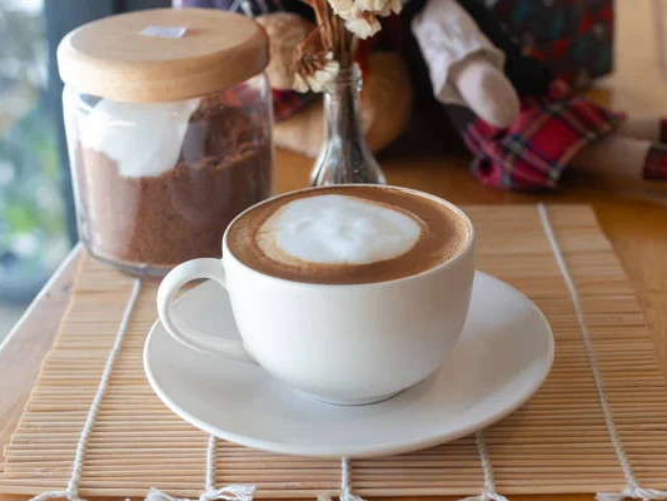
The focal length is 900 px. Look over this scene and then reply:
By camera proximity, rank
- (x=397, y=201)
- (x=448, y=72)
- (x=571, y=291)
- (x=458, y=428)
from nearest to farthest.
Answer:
(x=458, y=428) < (x=397, y=201) < (x=571, y=291) < (x=448, y=72)

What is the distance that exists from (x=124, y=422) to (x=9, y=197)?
984mm

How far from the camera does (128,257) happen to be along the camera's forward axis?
70 centimetres

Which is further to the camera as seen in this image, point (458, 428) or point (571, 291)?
point (571, 291)

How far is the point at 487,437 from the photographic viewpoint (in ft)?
1.65

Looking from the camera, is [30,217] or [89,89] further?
[30,217]

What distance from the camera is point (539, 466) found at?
1.59 feet

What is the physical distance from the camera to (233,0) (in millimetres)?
903

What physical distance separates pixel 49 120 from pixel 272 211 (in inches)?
30.1

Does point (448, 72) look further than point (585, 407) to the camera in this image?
Yes

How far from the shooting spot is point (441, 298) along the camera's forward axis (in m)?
0.47

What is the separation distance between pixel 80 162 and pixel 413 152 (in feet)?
1.29

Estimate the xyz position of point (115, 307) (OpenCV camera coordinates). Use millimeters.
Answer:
(-165, 43, 679)

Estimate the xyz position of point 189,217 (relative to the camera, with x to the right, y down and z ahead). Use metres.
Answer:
(-0.11, -0.03, 0.68)

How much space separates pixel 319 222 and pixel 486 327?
137 millimetres

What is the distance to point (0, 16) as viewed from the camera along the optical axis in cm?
135

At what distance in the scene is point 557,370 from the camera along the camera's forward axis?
1.89ft

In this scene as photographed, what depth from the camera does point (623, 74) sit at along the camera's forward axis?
1.20 metres

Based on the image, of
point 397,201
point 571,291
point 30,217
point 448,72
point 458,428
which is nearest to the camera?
point 458,428

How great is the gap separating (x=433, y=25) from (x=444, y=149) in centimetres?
17

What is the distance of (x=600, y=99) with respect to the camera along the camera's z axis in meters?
1.10

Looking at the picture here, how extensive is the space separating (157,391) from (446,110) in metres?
0.53

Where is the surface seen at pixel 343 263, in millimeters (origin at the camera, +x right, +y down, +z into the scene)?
(5, 7, 471)
